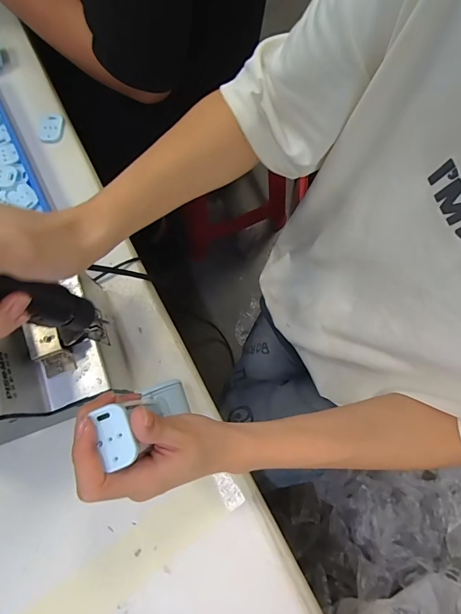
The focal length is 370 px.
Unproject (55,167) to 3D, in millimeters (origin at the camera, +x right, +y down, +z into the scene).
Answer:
(-215, -171, 450)

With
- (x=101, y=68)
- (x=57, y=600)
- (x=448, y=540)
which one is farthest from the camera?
(x=448, y=540)

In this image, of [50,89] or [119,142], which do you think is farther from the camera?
[119,142]

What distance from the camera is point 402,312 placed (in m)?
0.36

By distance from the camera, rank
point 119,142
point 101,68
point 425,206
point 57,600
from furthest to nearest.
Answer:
point 119,142, point 101,68, point 57,600, point 425,206

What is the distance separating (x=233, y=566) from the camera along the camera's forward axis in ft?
1.14

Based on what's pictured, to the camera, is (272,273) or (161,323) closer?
(161,323)

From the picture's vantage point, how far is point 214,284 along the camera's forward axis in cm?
116.7

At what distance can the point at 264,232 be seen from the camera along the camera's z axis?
4.002 ft

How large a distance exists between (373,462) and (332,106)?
0.983 ft

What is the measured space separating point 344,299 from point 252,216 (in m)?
0.73

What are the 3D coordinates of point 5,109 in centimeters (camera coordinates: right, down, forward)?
(-28.5, -25.1, 46.5)

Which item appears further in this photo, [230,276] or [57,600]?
[230,276]

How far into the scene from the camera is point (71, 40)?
444mm

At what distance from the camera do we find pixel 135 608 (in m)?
0.34

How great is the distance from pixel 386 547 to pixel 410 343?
0.86m

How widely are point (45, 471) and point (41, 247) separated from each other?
0.937 ft

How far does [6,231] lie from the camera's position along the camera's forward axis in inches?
6.83

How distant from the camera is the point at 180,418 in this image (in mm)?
277

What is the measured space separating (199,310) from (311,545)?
2.314ft

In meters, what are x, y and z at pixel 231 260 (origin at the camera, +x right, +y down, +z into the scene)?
(0.003, -0.152, 1.202)

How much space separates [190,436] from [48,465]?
20.4 cm

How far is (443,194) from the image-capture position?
0.819 ft
